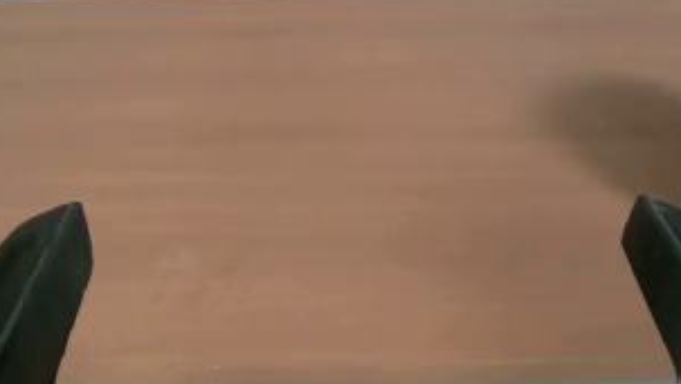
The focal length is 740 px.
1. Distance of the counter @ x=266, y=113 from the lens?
approx. 64.6 centimetres
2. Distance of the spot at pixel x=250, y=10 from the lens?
approx. 84.0 centimetres
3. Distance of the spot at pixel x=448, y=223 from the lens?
approx. 52.0 centimetres
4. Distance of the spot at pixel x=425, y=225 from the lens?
approx. 51.7 centimetres
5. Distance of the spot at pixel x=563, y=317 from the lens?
approx. 44.4 centimetres
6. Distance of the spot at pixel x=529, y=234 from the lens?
approx. 51.1 centimetres
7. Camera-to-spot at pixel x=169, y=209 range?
approx. 53.1 centimetres
